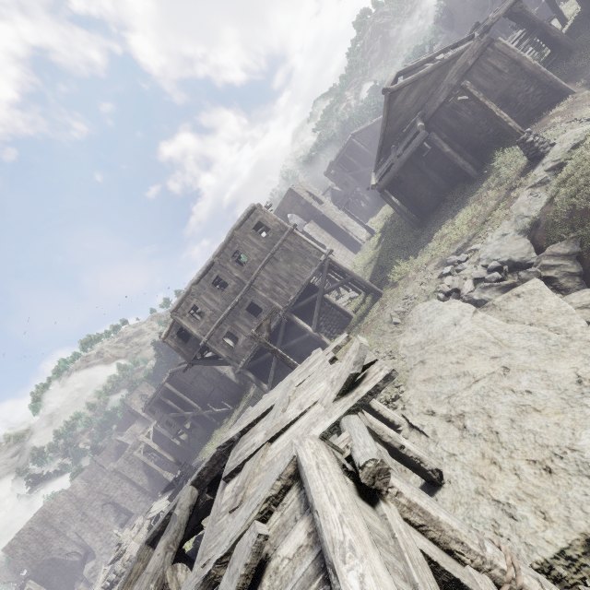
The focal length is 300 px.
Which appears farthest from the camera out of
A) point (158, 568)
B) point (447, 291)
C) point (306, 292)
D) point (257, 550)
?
point (306, 292)

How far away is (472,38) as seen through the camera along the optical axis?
56.7 ft

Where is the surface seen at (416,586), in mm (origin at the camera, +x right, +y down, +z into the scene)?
(897, 2158, 2182)

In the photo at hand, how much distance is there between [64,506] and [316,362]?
6660 cm

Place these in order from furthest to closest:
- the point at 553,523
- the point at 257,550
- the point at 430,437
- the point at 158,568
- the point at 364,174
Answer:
the point at 364,174 > the point at 430,437 > the point at 158,568 > the point at 553,523 > the point at 257,550

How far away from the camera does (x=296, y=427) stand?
475cm

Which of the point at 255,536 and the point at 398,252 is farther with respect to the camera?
the point at 398,252

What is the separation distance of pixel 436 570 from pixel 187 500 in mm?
6631

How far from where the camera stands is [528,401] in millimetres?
5523

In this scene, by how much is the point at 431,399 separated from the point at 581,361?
3369 mm

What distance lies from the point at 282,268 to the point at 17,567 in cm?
11016

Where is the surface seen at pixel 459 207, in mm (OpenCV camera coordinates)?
(9701, -5136, 17391)

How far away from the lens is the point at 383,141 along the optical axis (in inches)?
830

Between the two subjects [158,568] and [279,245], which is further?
[279,245]

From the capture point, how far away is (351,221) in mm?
40000

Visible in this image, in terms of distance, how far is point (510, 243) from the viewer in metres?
11.4

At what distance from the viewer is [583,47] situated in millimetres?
18266

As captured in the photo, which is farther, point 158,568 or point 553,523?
point 158,568

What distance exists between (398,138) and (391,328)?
14.2 metres

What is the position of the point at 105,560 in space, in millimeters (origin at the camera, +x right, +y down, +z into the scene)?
(-22236, 31217, 34625)

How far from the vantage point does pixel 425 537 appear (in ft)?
10.4

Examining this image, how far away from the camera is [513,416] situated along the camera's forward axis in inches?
220

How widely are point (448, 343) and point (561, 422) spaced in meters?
4.54
